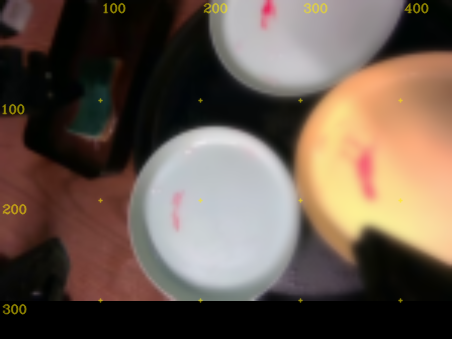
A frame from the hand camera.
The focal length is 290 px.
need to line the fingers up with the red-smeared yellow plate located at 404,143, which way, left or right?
Right
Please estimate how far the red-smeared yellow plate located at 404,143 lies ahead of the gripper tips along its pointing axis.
6.2 inches
